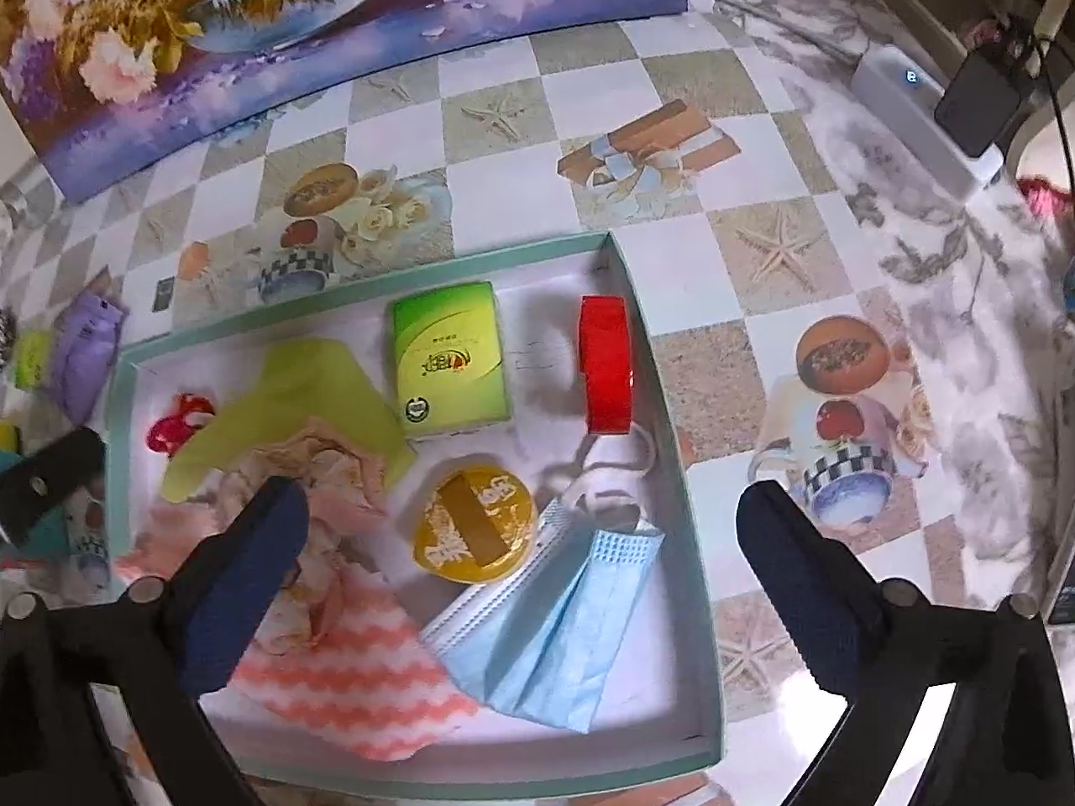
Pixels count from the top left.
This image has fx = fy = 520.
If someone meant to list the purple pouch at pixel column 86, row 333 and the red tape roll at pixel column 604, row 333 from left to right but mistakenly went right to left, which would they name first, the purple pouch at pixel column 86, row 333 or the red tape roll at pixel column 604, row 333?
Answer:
the red tape roll
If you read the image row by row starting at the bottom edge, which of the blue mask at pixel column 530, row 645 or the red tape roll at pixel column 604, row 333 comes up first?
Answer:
the blue mask
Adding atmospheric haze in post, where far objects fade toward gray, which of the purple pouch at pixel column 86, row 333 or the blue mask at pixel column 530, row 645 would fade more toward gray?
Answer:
the purple pouch
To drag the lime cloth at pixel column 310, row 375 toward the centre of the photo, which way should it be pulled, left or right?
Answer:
right
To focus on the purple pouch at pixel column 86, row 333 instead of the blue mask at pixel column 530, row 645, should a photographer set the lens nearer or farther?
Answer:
farther
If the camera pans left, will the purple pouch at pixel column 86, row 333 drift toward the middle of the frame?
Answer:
yes
